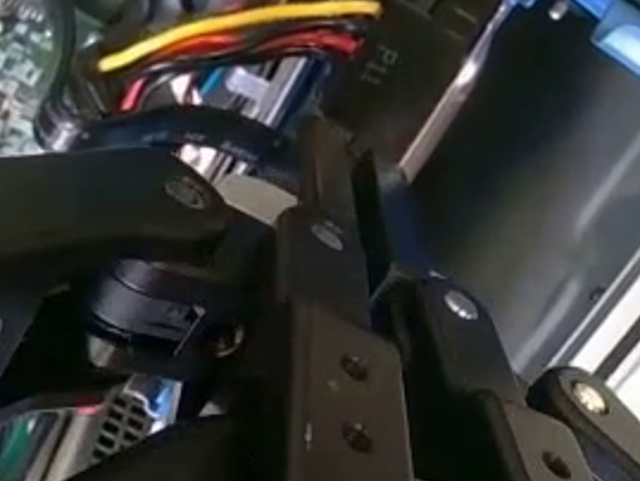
I want to know how far the spot at x=491, y=420 is from the camera. In centimeters, please. 9.6 centimeters
nearer the camera? the spot at x=110, y=255 or the spot at x=405, y=220 the spot at x=110, y=255
From the camera, how far is the spot at x=13, y=55? In centimeters, please. 29.8 centimeters
Camera distance of the spot at x=548, y=432? In centimeters, please. 9.7 centimeters
How far back from the spot at x=246, y=22 is the spot at x=634, y=77 along the optical axis? In centimeters, please. 5.9 centimeters
Tell me how far it is between the spot at x=110, y=255 and the spot at x=405, y=220. In centimeters, please. 5.4 centimeters
